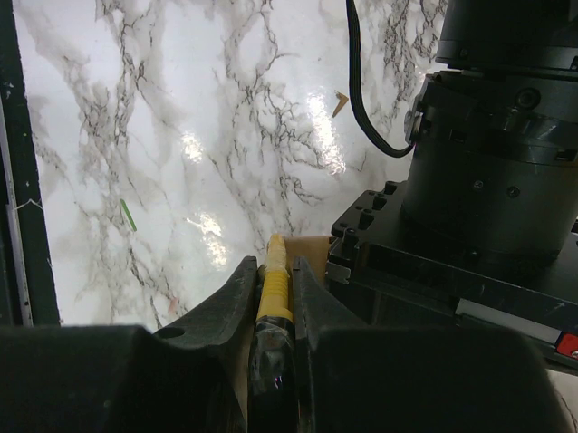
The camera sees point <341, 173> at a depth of 26.4 cm.
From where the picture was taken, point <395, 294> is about 12.8 cm away.
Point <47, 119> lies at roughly 29.2 cm from the camera.
